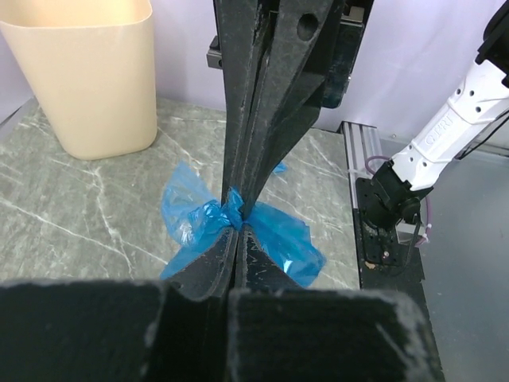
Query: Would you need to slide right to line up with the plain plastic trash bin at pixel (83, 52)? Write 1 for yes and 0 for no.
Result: 0
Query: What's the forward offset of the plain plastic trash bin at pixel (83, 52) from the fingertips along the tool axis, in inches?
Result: 13.4in or so.
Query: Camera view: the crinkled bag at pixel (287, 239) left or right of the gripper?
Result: Pretty sure it's right.
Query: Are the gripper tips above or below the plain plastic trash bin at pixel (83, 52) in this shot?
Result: The gripper tips appear below the plain plastic trash bin at pixel (83, 52) in the shot.
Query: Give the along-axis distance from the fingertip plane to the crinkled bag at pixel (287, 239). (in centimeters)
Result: That'd be 0.6cm.
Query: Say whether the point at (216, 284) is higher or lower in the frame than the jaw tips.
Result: In the frame, the point at (216, 284) appears lower than the jaw tips.
